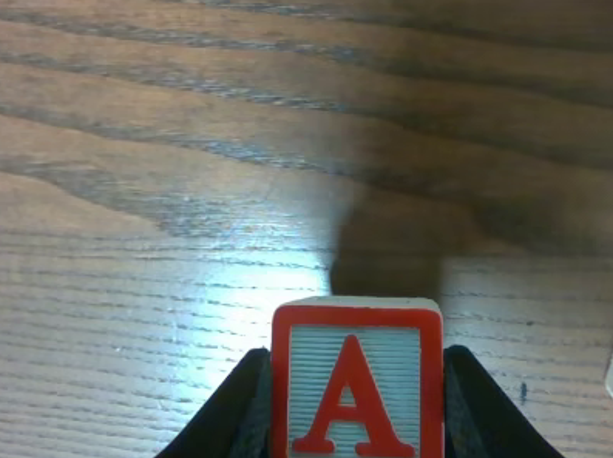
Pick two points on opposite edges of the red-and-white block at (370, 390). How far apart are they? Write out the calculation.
Real size ≈ 2.7 cm
Opposite edges: (274, 390), (442, 390)
Size in pixels = 442 - 274 = 168 px
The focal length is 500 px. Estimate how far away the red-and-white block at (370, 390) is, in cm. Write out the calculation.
Depth = focal length * real size / size in pixels = 500 * 2.7 / 168 = 8.0 cm
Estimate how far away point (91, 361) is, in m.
0.138
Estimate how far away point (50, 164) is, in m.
0.129
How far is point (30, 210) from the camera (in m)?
0.132
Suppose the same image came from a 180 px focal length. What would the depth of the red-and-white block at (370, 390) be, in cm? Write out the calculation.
Depth = focal length * real size / size in pixels = 180 * 2.7 / 168 = 2.9 cm
